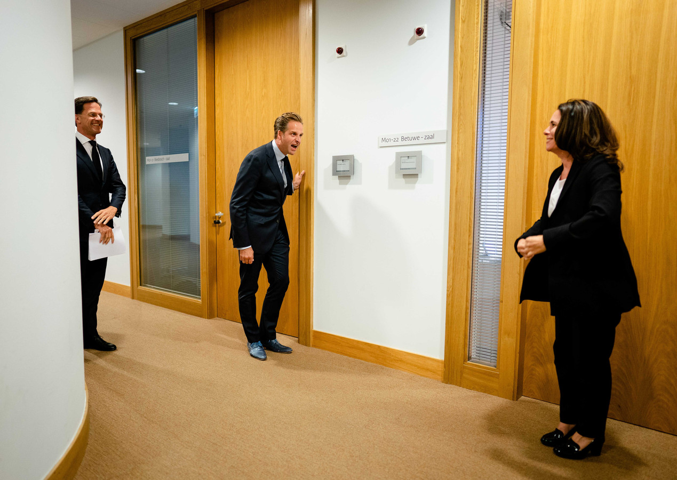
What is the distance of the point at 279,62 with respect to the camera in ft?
11.3

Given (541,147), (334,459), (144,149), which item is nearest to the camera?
(334,459)

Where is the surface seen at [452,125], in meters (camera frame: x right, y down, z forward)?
(0.65, -0.66, 2.50)

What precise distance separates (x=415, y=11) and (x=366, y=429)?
2.38m

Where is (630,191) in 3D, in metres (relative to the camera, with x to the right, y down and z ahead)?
(1.40, -0.23, 2.09)

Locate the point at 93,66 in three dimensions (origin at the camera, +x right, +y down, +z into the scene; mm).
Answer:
(-2837, -2005, 5055)

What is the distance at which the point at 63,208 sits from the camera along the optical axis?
1.67 metres

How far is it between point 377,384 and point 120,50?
438cm

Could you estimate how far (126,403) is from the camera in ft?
7.70

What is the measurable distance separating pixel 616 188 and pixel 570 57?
95 centimetres

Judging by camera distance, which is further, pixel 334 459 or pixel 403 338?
pixel 403 338

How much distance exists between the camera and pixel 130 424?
2.12 m

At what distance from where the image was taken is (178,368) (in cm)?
283

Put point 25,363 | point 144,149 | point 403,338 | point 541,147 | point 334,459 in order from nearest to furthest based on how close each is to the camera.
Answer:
1. point 25,363
2. point 334,459
3. point 541,147
4. point 403,338
5. point 144,149

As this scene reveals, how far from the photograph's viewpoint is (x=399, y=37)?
2717 millimetres

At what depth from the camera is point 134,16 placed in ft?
14.1

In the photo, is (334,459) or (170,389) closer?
(334,459)

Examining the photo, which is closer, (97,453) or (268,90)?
(97,453)

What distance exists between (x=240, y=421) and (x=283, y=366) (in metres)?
0.73

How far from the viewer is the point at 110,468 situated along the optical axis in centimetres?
177

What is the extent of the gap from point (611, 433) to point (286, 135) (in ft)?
8.13

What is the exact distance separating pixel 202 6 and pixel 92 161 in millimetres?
1791

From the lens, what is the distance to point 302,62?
3.17 m
